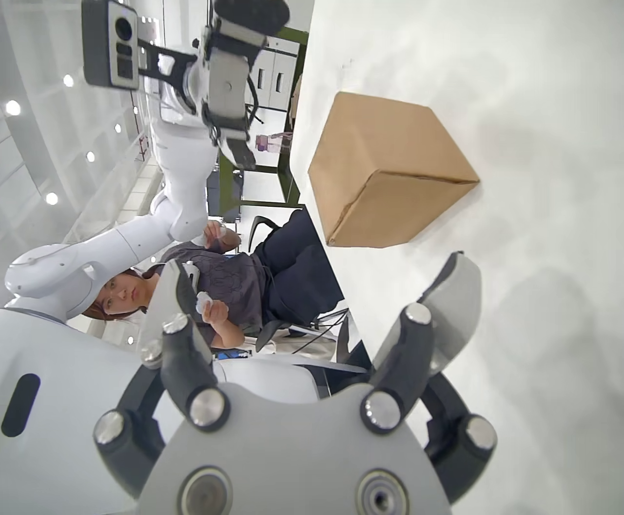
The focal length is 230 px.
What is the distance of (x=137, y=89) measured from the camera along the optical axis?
208mm

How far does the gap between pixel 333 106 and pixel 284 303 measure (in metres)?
0.723

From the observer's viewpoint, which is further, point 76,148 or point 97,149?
point 97,149

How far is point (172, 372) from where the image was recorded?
65mm

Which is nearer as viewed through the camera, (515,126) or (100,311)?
(515,126)

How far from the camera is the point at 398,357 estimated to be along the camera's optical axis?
0.069m

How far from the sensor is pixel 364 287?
0.935ft

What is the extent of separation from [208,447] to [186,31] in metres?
7.570

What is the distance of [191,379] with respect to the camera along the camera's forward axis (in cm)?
6.4

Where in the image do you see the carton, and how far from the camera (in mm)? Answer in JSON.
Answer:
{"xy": [385, 171], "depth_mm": 127}

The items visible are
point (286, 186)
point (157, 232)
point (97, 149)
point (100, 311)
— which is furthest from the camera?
point (97, 149)

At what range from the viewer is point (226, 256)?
98.7 cm

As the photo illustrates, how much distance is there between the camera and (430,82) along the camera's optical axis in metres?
0.174

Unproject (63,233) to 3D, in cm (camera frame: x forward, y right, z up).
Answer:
(422.1, -463.8, 22.4)

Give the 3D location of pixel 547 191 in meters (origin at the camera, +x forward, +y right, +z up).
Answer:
(0.107, 0.124, 0.027)

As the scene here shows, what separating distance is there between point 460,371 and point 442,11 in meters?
0.266

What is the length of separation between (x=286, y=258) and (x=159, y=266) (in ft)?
1.628

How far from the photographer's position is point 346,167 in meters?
0.153
